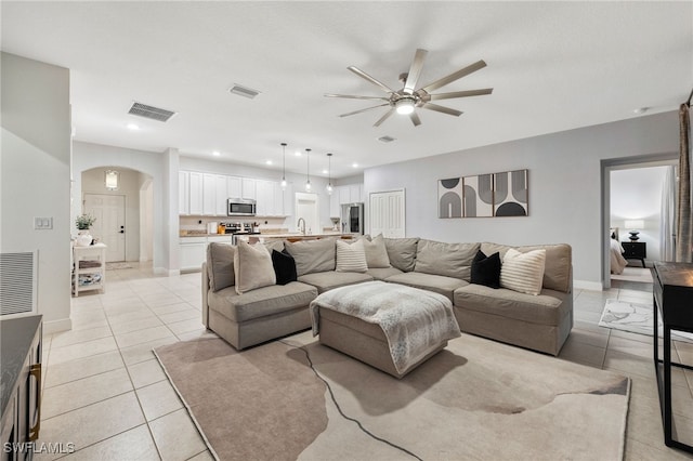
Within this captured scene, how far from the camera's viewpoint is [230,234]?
7359 millimetres

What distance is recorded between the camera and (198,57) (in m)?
2.79

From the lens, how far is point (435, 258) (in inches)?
146

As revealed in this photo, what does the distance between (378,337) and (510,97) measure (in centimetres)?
345

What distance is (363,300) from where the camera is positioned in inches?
91.2

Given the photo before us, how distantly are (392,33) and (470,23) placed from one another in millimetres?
614

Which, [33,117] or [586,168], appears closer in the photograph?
[33,117]

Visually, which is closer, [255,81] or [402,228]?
[255,81]

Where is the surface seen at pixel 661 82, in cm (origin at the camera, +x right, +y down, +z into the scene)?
(356, -167, 329)

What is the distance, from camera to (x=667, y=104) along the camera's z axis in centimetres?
388

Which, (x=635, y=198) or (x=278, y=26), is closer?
(x=278, y=26)

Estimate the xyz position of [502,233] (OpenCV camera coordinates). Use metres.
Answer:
(3.10, 0.05, 5.77)

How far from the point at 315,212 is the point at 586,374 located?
816cm

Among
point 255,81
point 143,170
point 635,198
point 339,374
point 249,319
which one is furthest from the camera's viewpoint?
point 635,198

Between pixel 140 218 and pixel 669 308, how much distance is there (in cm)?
1082

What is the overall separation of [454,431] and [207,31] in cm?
336

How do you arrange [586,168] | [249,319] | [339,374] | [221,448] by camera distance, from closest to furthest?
[221,448]
[339,374]
[249,319]
[586,168]

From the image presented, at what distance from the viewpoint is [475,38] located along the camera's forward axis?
8.21 feet

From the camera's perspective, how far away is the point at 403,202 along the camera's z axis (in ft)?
24.5

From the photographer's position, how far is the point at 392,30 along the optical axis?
241 cm

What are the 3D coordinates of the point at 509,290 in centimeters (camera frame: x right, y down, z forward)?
(156, 58, 278)

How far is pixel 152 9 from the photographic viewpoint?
2.17m

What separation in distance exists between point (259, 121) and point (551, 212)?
523 cm
